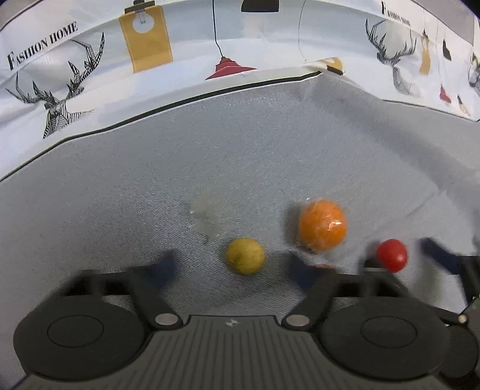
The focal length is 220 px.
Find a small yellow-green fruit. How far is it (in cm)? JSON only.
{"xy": [245, 255], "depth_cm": 14.5}
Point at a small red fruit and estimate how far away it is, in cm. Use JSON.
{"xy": [391, 255], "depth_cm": 14.6}
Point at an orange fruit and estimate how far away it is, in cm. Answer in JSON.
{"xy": [323, 225], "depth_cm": 14.4}
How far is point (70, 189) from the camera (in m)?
0.175
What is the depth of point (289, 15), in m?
0.243
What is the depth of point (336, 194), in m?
0.185
